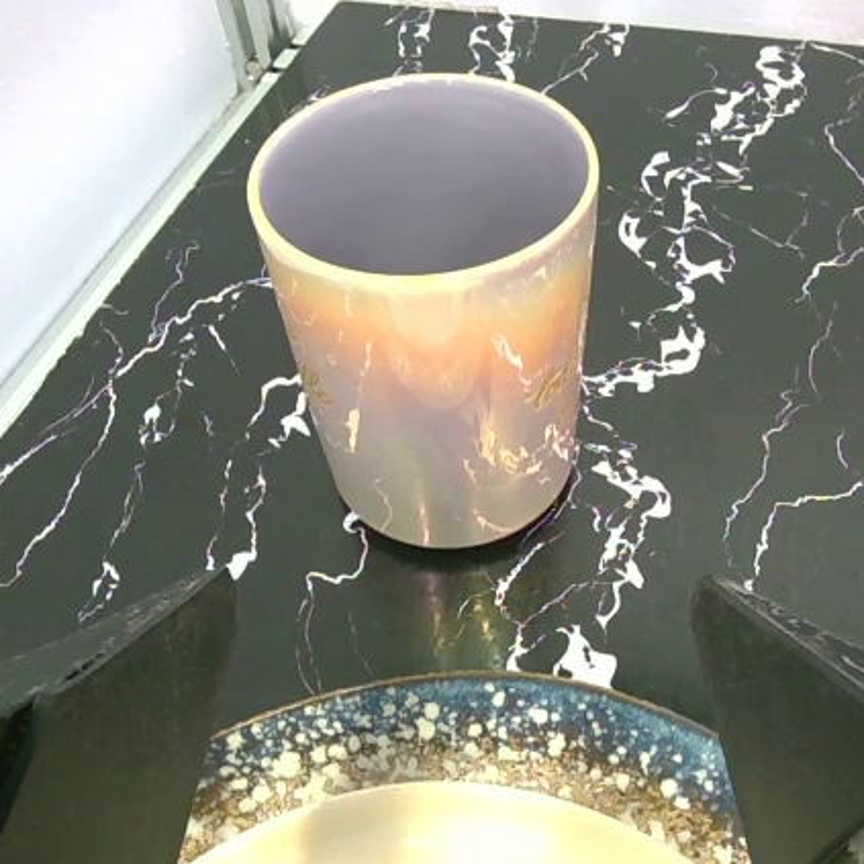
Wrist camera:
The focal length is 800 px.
To get to the speckled grey plate @ [581, 744], what vertical direction in the photo does the mauve cup need to move in?
down

which way from the gripper is the speckled grey plate @ [581, 744] in the image, left or right?
right

Taking the mauve cup as the fixed target, in which direction, right or left, must the speckled grey plate @ [581, 744] travel within the frame?
left

